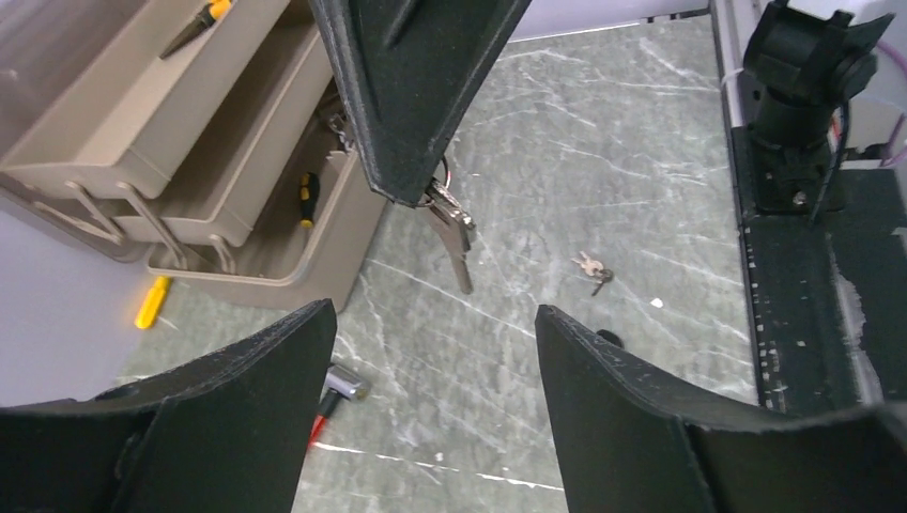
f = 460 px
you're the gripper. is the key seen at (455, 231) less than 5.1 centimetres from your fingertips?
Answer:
yes
